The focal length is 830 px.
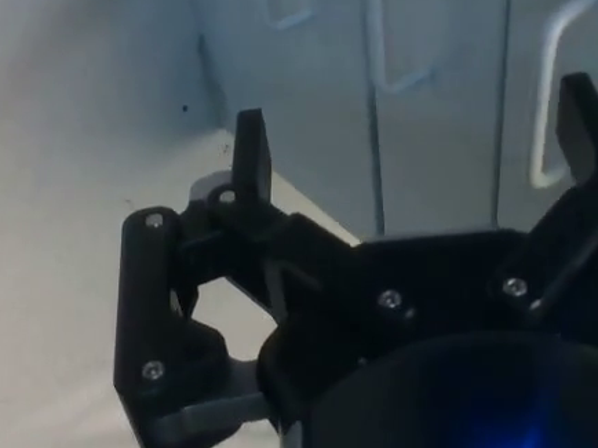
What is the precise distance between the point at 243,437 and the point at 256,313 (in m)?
0.148

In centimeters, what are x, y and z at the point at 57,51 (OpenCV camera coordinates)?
(-13.6, -9.7, 47.5)

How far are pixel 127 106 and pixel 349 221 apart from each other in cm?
16.1

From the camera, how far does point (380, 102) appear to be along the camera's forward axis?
0.384 metres

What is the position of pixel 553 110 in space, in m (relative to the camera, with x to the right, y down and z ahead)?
(0.087, -0.039, 0.289)

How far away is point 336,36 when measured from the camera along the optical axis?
38.5 cm

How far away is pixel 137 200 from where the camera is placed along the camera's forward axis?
0.564m

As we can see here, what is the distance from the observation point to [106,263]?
577 mm

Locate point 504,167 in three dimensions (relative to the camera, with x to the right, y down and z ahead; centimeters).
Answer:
(8.1, -2.2, 33.1)

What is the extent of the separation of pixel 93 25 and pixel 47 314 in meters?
0.202

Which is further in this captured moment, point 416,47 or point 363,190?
point 363,190

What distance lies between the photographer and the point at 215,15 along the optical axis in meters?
0.492

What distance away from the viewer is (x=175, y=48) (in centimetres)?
52.2

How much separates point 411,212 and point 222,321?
1.006ft

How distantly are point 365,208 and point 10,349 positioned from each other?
0.897 feet

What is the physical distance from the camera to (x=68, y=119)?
0.501m

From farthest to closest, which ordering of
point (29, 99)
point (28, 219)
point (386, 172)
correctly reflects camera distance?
1. point (28, 219)
2. point (29, 99)
3. point (386, 172)

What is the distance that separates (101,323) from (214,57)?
0.211 m

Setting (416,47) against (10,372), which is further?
(10,372)

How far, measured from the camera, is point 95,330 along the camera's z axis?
602mm

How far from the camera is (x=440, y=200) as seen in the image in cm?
38.2

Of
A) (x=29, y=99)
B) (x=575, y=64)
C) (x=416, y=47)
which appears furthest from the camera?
(x=29, y=99)

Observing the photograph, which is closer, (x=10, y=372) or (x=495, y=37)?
(x=495, y=37)
